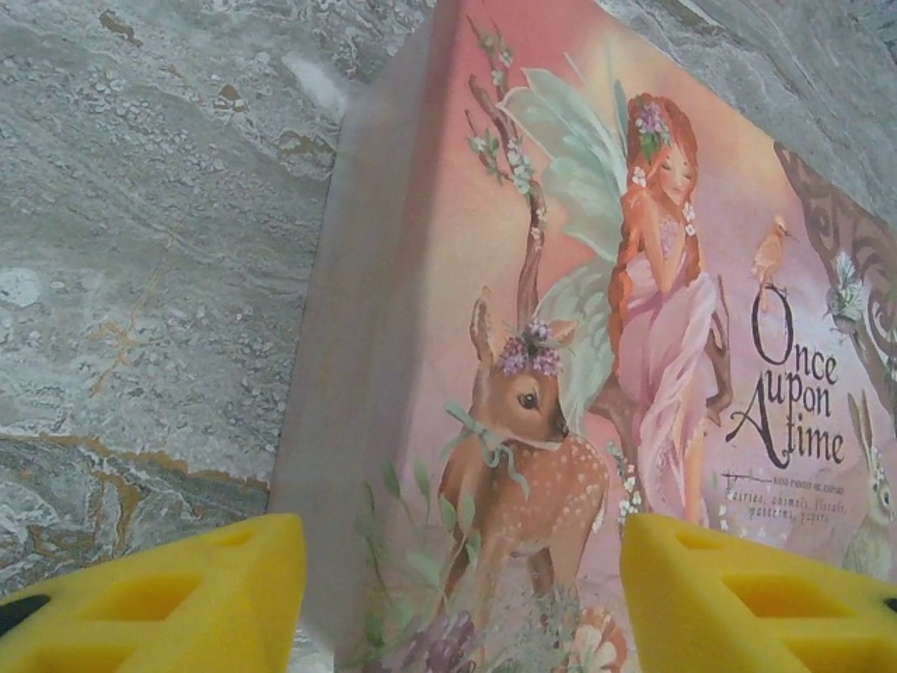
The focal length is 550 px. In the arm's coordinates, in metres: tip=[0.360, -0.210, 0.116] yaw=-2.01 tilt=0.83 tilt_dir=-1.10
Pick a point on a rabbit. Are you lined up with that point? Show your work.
Rabbit: at (866, 554)
Spot straight below the gripper: (430, 535)
Gap right in the image ~ 0.187 m
Gap up in the image ~ -0.024 m
Image right, in the arm's axes = (cos(yaw), sin(yaw)) = (cos(-2.01), sin(-2.01)) = (-0.425, -0.905)
Image up, in the arm's axes = (-sin(yaw), cos(yaw)) = (0.905, -0.425)
Move = gap right * image right + gap up * image up = 0.187 * (-0.425, -0.905) + (-0.024) * (0.905, -0.425) = (-0.101, -0.159) m
Target = tip + move = (0.360, -0.210) + (-0.101, -0.159) = (0.259, -0.369) m
Length of the move = sqrt((-0.101)**2 + (-0.159)**2) = 0.188 m
Lined up (within 0.02 m)? 0.188 >= 0.02, so no
